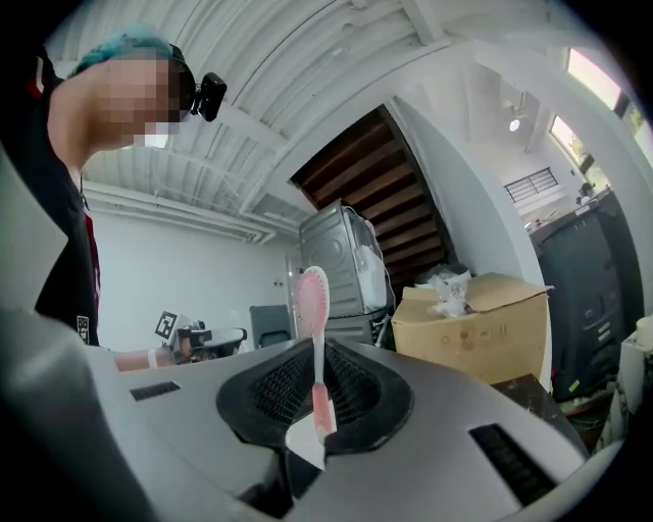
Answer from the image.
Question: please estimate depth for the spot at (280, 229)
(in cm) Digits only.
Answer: 246.6

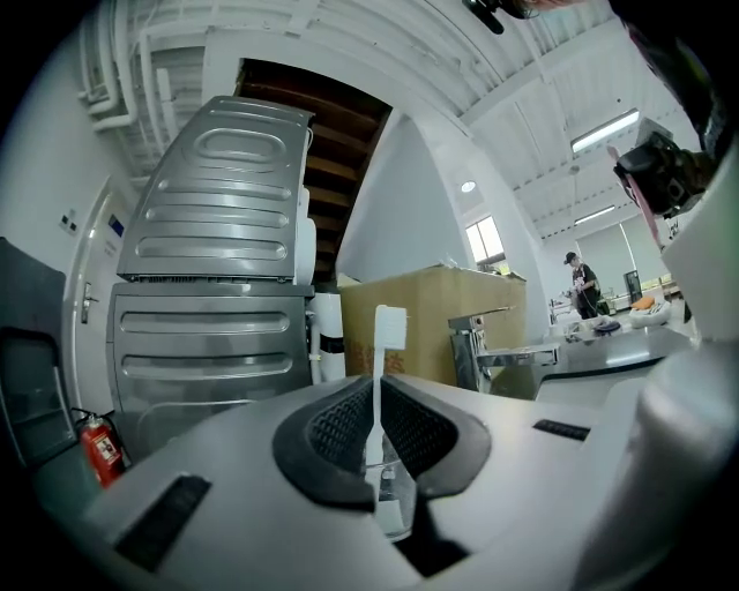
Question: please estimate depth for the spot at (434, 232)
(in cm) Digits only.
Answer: 101.8

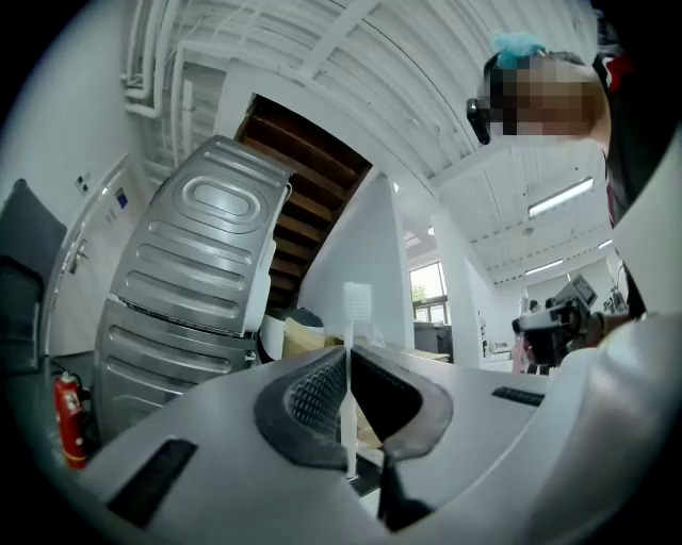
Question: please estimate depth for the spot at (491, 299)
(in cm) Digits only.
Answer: 422.1

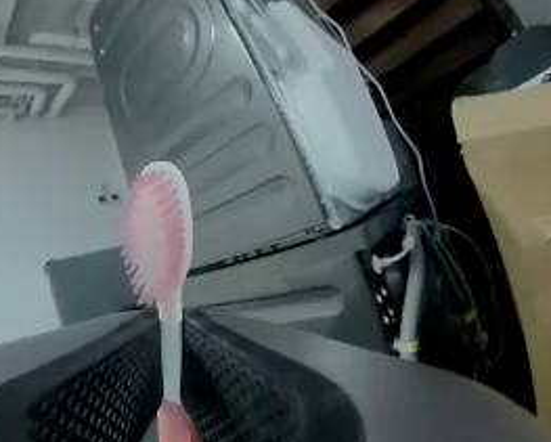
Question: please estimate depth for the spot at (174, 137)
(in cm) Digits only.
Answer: 61.8

